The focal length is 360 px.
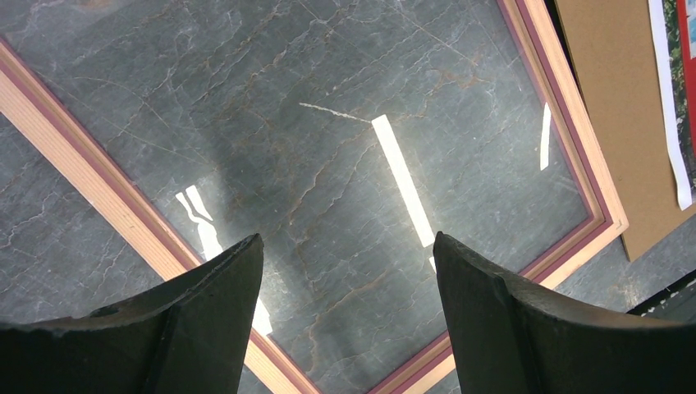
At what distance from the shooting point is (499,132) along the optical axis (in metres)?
0.30

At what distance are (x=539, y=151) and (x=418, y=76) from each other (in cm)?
13.1

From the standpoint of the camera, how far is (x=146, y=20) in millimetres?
219

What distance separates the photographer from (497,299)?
8.5cm

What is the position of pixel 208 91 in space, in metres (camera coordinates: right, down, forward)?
(-0.097, -0.071, 0.236)

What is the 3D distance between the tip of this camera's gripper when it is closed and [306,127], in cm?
13.2

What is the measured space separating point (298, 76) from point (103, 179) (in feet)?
0.46

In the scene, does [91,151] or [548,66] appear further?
[548,66]

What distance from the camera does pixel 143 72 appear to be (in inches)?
8.83

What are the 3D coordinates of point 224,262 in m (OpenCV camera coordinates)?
(-0.040, 0.019, 0.109)

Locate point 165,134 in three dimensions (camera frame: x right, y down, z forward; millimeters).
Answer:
(-125, -43, 234)

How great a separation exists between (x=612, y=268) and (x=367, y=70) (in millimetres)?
322

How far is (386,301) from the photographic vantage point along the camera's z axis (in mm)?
302

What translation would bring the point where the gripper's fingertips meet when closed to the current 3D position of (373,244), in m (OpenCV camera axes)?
(0.018, 0.019, 0.139)

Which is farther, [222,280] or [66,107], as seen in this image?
[66,107]

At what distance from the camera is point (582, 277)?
0.35 meters

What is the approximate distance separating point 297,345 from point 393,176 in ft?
0.52

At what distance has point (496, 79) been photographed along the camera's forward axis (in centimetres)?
28.7

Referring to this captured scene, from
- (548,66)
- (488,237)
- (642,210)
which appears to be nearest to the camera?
(548,66)

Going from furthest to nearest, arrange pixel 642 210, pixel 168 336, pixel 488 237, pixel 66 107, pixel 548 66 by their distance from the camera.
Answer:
1. pixel 642 210
2. pixel 488 237
3. pixel 548 66
4. pixel 66 107
5. pixel 168 336

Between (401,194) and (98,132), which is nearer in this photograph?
(98,132)

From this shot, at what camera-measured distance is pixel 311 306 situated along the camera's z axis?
11.22 inches

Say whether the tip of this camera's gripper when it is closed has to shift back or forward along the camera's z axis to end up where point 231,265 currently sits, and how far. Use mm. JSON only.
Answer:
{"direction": "back", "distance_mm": 41}

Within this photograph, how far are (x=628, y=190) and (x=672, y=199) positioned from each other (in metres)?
0.06

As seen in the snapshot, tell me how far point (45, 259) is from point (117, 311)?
22.0 centimetres

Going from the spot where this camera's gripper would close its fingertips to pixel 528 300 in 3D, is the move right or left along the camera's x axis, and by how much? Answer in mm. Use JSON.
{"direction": "right", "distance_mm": 41}

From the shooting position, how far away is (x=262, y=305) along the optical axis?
0.900ft
